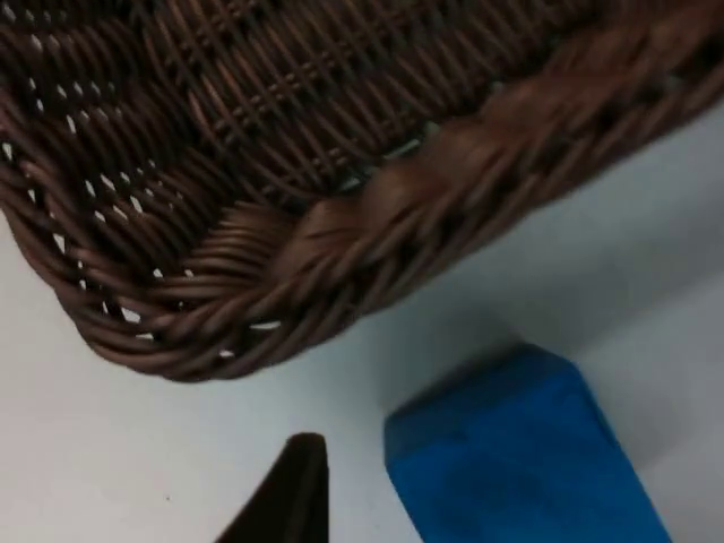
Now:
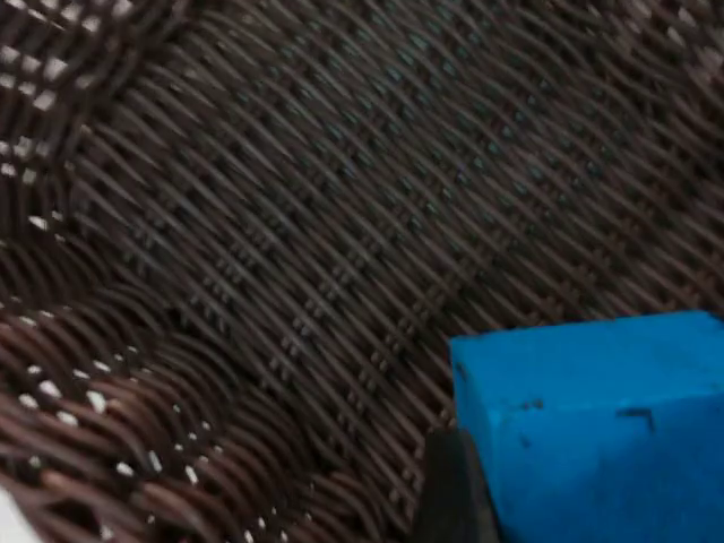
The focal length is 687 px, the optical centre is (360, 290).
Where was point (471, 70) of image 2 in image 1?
out of view
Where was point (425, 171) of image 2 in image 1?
out of view
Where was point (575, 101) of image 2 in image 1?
out of view
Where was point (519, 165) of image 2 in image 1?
out of view
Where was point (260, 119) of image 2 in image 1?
out of view
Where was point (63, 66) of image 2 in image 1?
out of view
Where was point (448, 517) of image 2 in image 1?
on the gripper
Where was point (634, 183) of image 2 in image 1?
out of view
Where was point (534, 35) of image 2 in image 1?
out of view
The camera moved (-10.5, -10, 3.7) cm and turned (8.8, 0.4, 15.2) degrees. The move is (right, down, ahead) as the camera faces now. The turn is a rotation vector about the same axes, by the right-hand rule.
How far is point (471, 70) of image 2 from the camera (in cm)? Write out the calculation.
Same point in image 1: out of view, so can't triangulate
Estimated depth ~ 18.0 cm
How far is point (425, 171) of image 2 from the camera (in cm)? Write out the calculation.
Same point in image 1: out of view, so can't triangulate
Estimated depth ~ 17.6 cm
